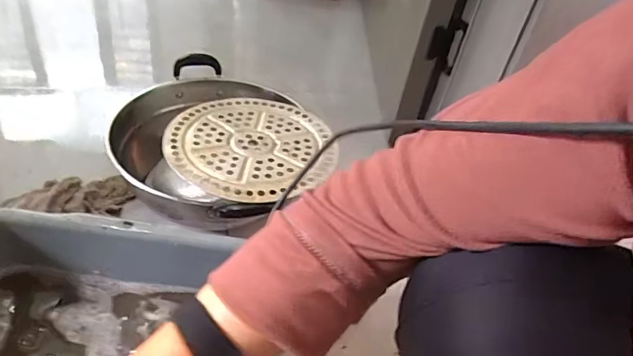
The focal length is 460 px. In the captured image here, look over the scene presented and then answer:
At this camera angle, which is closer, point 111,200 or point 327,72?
point 111,200

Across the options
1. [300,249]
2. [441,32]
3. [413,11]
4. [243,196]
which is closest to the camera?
[300,249]

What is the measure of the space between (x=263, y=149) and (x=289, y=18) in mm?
1004

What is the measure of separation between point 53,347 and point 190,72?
0.526 meters

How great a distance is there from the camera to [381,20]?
3.398 feet

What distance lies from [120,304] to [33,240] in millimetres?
128

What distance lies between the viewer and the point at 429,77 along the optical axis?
2.861 ft

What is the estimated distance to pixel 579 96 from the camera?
208mm

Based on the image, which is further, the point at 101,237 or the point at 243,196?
the point at 243,196

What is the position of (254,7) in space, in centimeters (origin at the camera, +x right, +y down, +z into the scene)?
(-21.0, -57.6, 151.4)

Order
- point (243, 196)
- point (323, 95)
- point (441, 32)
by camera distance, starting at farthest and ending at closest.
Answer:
point (323, 95) → point (441, 32) → point (243, 196)

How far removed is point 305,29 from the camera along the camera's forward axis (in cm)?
152.3

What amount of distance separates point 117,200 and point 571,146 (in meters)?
0.673

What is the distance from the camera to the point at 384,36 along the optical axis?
1.053 meters

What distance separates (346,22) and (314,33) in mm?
153

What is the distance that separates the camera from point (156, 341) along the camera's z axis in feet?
1.003

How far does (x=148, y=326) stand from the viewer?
504mm

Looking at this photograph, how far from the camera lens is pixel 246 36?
1361 millimetres

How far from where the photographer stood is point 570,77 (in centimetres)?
21.5

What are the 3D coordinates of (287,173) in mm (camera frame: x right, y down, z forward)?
(-41, -6, 617)

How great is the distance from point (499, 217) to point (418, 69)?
669mm

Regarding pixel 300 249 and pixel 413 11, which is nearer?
pixel 300 249

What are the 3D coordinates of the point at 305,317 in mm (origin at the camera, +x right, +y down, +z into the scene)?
(-8, 89, 302)
